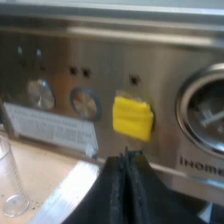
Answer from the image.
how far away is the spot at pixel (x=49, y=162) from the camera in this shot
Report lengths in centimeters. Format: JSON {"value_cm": 52.3}
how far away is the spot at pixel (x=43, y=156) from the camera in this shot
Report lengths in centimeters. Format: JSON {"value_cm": 54.0}
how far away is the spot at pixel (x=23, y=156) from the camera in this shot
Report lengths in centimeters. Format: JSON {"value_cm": 54.8}
